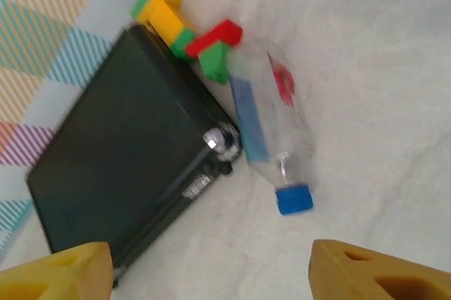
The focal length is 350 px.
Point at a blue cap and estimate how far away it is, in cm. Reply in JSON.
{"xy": [293, 199], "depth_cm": 29.8}
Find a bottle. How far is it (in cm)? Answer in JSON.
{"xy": [276, 136], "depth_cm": 30.4}
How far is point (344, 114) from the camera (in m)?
0.317
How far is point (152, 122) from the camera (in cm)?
36.9
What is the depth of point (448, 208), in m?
0.263
